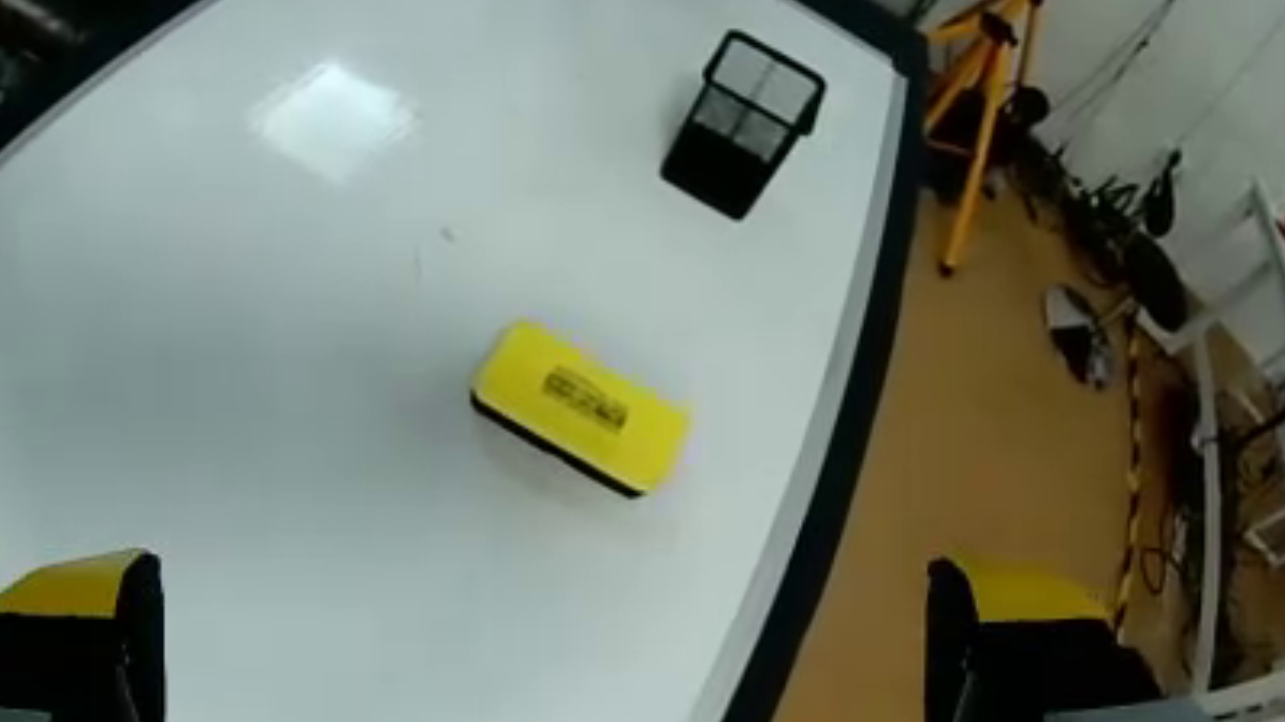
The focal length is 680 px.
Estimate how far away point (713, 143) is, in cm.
45.1
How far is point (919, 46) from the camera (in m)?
0.720
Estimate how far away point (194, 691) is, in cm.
24.5
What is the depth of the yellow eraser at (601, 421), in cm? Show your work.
Physical span ≈ 10.9 cm
Endpoints: (490, 358), (671, 462)
Span in pixels = √((671 − 490)² + (462 − 358)²) = 209 px
Distance from the camera = focal length × physical span / span in pixels = 680 × 10.9 / 209 = 35.5 cm
